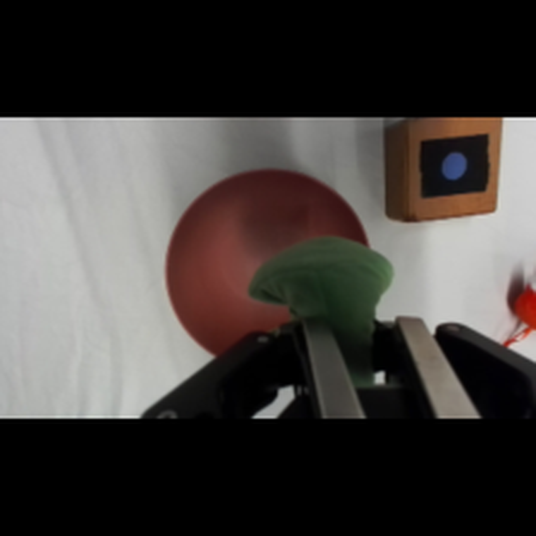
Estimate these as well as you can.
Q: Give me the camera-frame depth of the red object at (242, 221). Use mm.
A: Roughly 287 mm
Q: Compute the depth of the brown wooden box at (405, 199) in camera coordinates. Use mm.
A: Roughly 261 mm
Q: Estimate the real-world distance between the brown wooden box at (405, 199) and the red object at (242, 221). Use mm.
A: Roughly 152 mm
